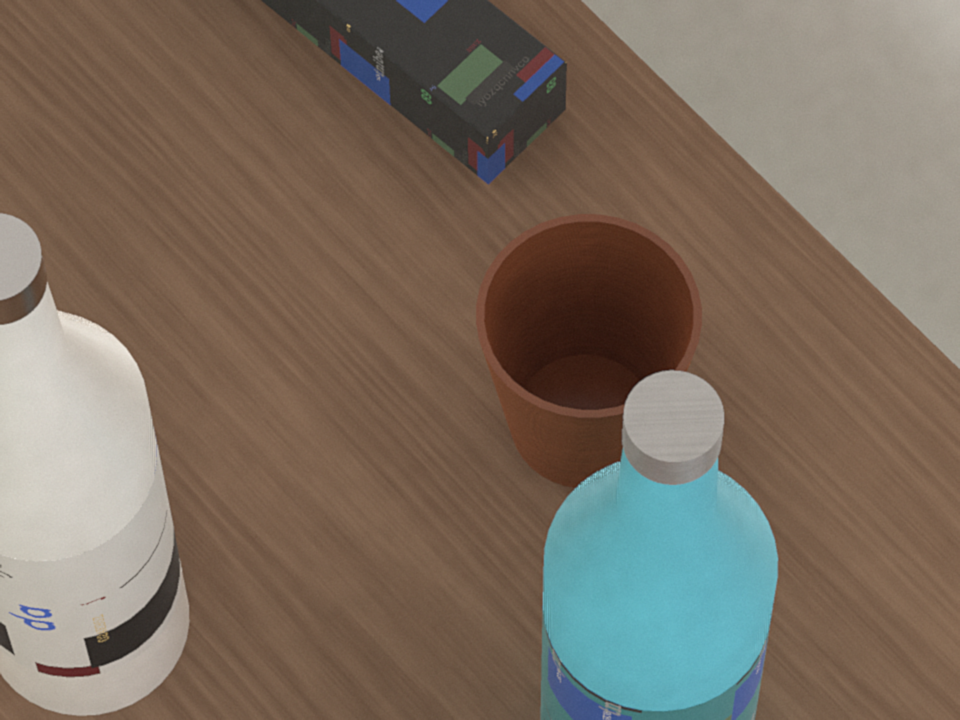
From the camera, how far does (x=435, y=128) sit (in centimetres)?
155.6

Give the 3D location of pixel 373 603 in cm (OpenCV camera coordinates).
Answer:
(-4.0, 9.1, 148.4)

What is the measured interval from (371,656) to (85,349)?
0.790ft

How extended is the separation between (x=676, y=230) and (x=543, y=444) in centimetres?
13.2

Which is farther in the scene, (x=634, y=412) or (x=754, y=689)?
(x=754, y=689)

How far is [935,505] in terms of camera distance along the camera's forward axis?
4.920 feet

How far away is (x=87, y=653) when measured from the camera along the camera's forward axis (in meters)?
1.411

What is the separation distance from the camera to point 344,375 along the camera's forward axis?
1.524m

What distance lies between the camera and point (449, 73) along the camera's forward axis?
153.5cm

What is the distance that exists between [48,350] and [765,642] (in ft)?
0.851

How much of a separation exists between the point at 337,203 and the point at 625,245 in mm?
149

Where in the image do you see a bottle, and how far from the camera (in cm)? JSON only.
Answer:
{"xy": [658, 574], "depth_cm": 124.5}

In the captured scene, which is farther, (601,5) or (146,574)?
(601,5)

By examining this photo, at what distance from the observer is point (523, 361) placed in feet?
4.933

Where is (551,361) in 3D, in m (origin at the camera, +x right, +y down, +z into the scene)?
(0.027, 0.001, 1.521)

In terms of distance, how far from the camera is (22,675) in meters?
1.444

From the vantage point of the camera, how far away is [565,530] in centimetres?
127.9

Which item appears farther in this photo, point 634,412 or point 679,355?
point 679,355
